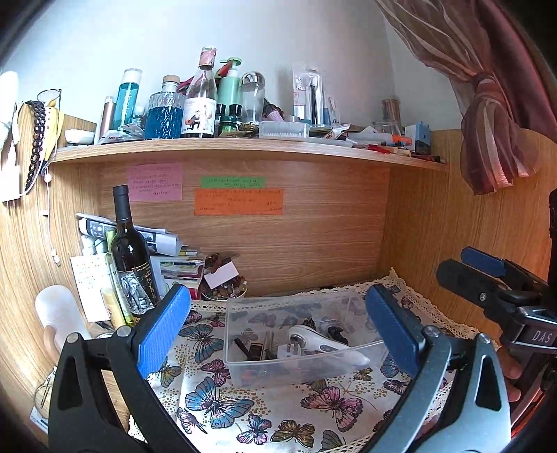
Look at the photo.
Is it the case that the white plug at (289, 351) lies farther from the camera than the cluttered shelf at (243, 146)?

yes

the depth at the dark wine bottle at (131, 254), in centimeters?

Maybe 27.7 centimeters.

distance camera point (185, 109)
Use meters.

I'd say 0.254 meters.

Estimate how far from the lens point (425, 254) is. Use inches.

16.6 inches from the camera.

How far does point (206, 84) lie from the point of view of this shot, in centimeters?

I'd estimate 26.4 centimeters.

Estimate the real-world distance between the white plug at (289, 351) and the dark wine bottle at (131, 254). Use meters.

I'd say 0.294 meters.

